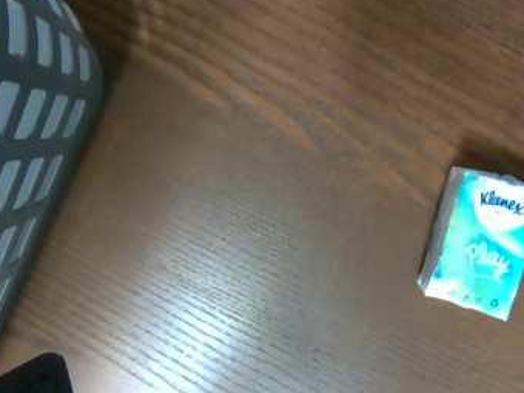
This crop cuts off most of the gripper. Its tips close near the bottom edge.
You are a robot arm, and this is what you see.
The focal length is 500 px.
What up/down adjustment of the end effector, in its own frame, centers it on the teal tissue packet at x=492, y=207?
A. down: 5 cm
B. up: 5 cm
A
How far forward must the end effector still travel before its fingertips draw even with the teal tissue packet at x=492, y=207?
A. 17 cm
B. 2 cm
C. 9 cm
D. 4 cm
A
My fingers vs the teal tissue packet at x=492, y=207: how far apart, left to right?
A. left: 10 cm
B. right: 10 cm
B
